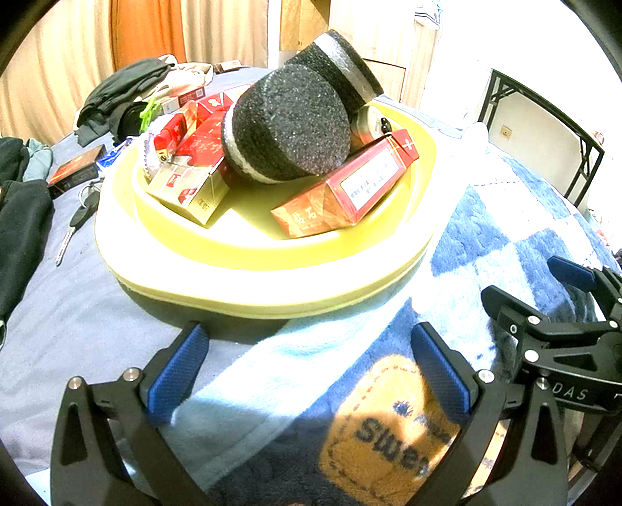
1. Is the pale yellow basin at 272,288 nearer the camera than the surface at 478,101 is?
Yes.
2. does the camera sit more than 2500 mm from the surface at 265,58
No.
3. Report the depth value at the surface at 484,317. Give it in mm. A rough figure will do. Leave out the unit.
111
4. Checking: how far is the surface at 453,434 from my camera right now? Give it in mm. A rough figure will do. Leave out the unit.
71
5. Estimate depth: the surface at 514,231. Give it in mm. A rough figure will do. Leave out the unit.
149
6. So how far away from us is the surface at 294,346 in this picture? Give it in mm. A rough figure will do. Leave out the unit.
94
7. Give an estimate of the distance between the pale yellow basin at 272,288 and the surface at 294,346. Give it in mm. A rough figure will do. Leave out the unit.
29
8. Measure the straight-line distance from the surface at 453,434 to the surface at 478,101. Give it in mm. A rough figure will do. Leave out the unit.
2168
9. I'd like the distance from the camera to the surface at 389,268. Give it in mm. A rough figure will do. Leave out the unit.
93
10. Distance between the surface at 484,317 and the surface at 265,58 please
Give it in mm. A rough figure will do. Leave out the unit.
2279
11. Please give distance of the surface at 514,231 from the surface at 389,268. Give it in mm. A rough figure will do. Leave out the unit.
157
